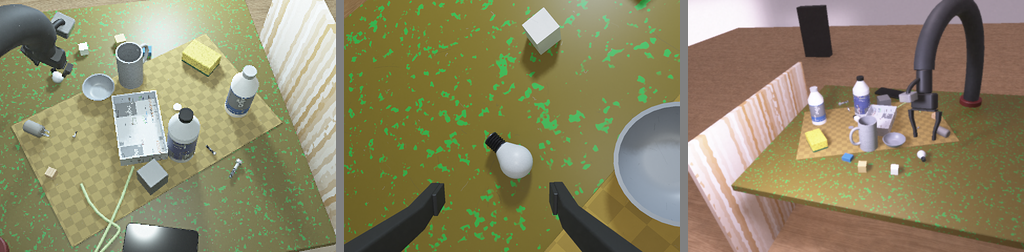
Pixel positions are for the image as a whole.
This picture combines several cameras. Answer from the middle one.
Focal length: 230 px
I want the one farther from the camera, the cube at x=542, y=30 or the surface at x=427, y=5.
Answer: the surface at x=427, y=5
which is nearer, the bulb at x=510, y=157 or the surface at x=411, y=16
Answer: the bulb at x=510, y=157
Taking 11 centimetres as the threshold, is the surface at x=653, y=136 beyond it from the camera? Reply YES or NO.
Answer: YES
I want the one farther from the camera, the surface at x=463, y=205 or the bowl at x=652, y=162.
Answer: the surface at x=463, y=205
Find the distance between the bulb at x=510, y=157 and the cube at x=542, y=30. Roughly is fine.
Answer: 11 centimetres
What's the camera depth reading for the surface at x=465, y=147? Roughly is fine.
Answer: 22 centimetres
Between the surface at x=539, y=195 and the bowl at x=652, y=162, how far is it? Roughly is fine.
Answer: 9 centimetres
